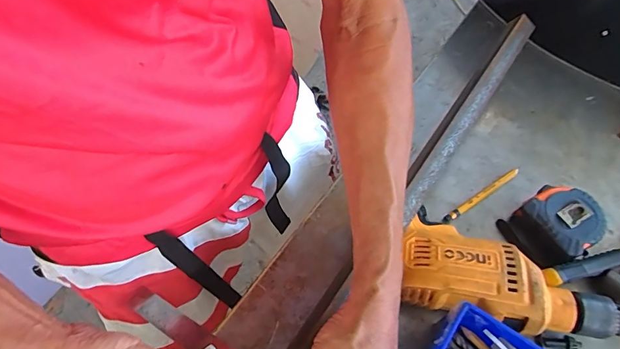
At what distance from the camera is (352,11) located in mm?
307

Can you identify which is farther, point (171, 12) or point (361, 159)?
point (361, 159)

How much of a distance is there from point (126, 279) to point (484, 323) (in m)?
0.362

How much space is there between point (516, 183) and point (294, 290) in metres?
0.320

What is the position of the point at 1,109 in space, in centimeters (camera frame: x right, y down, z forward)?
(-14.8, -3.1, 19.0)

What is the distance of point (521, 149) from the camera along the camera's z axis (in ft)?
1.763

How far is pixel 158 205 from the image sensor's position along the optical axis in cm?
31.9

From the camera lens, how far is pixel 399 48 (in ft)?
1.043

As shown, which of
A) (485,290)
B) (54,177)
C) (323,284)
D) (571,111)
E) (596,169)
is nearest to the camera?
(54,177)

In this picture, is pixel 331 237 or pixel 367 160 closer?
pixel 367 160

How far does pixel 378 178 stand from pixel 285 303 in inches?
8.08

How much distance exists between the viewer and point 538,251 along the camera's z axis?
0.458 meters

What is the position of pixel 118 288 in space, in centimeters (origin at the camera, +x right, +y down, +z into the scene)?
(-21.3, 12.7, 43.8)

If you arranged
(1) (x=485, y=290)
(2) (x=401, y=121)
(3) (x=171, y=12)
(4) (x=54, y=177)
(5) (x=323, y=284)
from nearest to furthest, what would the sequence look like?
(3) (x=171, y=12) < (4) (x=54, y=177) < (2) (x=401, y=121) < (1) (x=485, y=290) < (5) (x=323, y=284)

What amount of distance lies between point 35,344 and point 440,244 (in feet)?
1.189

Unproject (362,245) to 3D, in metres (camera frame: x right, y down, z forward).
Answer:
(0.043, 0.059, 0.327)

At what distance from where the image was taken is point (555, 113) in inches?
22.60

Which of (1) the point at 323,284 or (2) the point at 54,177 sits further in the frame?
(1) the point at 323,284

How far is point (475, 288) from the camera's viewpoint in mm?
388

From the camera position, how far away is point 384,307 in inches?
12.48

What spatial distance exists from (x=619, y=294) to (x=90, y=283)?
55.8 cm

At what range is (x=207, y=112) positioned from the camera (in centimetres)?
29.1

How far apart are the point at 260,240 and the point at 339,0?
42.5 centimetres
